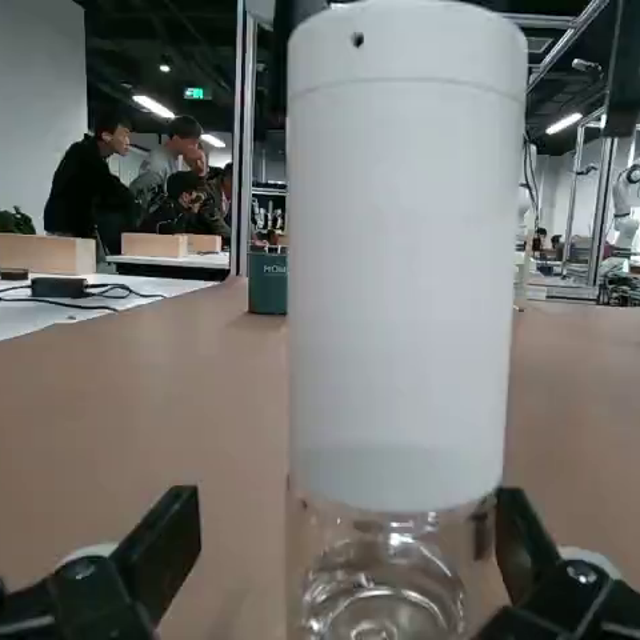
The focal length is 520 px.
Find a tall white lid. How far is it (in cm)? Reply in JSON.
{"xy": [402, 239], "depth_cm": 11.3}
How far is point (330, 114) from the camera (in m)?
0.11
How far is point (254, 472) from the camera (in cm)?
29.8
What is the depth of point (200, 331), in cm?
68.7
